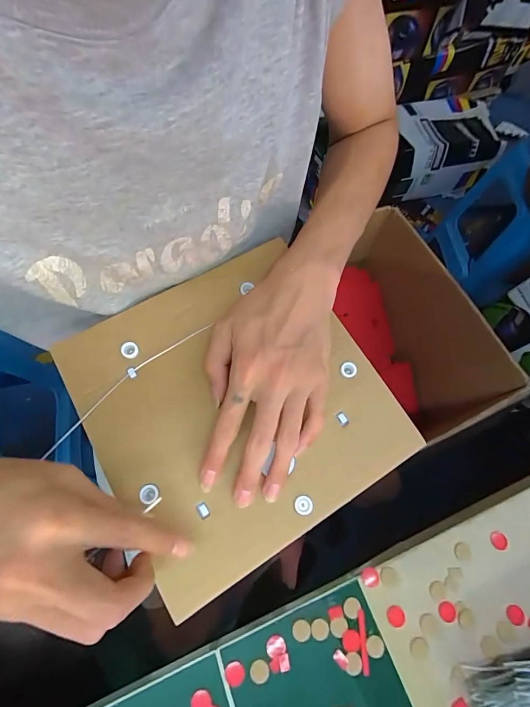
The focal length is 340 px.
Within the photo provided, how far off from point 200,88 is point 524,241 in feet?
3.757

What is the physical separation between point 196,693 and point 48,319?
0.987 feet

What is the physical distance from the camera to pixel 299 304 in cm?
25.1

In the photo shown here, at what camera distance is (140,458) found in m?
0.252

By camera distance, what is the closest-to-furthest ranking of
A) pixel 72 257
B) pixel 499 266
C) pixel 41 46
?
pixel 41 46, pixel 72 257, pixel 499 266

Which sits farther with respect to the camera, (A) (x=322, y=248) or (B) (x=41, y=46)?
(A) (x=322, y=248)

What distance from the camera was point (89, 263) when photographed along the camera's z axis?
228mm

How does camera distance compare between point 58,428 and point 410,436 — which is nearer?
point 410,436

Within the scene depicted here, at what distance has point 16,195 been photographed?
16.4 cm

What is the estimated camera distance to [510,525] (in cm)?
29.3

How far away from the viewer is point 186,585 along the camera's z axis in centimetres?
22.5

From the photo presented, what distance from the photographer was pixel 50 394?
0.836 metres

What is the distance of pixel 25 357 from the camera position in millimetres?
743

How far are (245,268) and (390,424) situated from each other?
0.183 m

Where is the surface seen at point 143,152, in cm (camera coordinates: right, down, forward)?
(-5.9, -9.7, 16.4)

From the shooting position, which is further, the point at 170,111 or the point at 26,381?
the point at 26,381

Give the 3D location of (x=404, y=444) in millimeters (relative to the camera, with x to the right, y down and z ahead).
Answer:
(109, 71, 265)

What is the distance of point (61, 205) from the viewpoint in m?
0.176

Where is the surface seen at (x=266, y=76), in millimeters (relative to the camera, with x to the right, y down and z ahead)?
(1, -144, 178)

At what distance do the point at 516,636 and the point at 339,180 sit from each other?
1.301ft

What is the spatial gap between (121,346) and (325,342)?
16.2 cm

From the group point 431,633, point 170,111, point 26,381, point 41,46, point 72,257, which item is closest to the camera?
point 41,46

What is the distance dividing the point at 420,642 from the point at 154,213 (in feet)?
1.189
